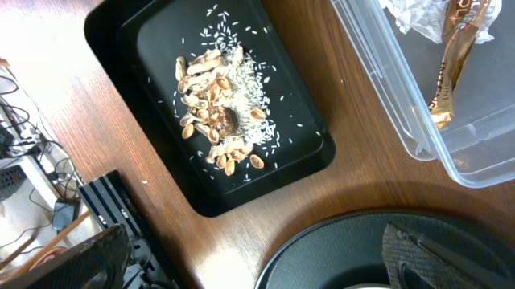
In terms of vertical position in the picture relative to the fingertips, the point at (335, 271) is further down.
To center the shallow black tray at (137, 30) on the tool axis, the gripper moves 14.6 cm to the left and 5.8 cm up.
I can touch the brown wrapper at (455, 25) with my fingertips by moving 17.9 cm to the right, 6.6 cm up and 18.8 cm forward.
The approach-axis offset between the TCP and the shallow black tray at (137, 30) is 27.1 cm.
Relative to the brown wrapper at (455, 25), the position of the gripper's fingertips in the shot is lower.
